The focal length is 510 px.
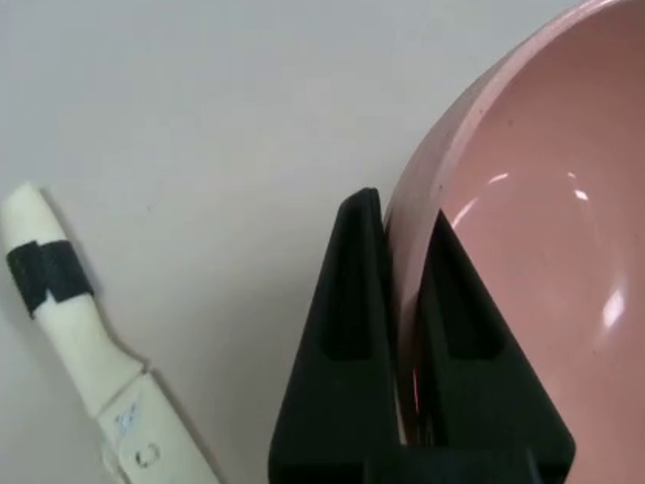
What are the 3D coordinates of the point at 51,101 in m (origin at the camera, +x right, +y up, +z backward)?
(-0.138, 0.072, -0.263)

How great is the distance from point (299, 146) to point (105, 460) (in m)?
0.173

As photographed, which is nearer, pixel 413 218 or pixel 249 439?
pixel 413 218

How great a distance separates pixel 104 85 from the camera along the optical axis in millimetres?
275

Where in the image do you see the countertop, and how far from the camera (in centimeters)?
(170, 79), 28.5 centimeters

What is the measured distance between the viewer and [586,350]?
0.158 meters

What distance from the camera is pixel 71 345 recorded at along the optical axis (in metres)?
0.189

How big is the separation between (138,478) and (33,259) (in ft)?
0.305

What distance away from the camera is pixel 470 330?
0.082 meters

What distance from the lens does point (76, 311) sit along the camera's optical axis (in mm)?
197

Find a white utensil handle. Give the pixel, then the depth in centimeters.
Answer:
(92, 342), 19.3 centimeters

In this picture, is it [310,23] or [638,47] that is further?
[310,23]

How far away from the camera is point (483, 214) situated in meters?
0.149

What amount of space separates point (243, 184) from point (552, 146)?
154mm

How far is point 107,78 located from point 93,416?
0.183m

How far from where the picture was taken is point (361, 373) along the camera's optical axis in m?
0.076

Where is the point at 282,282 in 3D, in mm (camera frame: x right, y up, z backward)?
(-18, -18, -231)

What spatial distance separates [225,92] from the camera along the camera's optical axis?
0.287m

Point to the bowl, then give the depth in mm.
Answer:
[636, 265], 159 mm

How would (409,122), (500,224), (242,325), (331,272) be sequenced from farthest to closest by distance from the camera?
(409,122)
(242,325)
(500,224)
(331,272)
